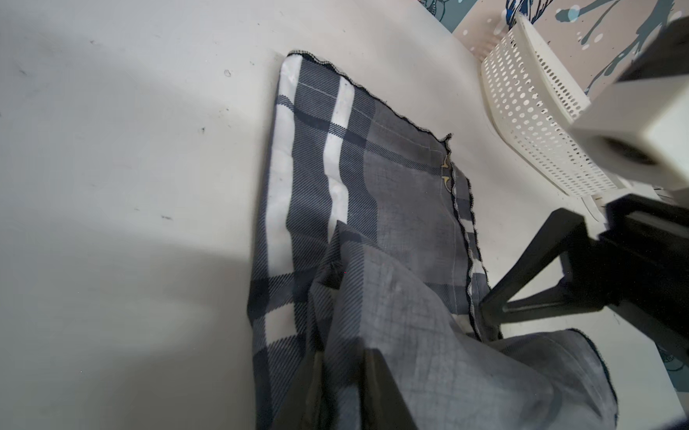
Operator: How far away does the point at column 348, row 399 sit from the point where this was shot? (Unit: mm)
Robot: The camera is separated from the point at column 348, row 399 by 76mm.
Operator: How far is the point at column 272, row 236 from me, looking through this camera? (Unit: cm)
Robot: Relative to the camera, the point at column 272, row 236 sits at a depth of 13.6cm.
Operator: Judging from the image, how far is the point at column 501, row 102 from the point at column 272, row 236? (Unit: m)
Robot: The estimated distance from the point at column 272, row 236 to the point at column 501, row 102 is 0.432m.
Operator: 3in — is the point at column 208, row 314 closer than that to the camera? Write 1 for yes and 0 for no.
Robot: 0
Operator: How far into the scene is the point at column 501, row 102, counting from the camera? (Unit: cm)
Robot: The point at column 501, row 102 lies at roughly 40.8cm from the camera.
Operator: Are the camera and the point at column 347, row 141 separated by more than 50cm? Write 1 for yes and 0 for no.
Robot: 0
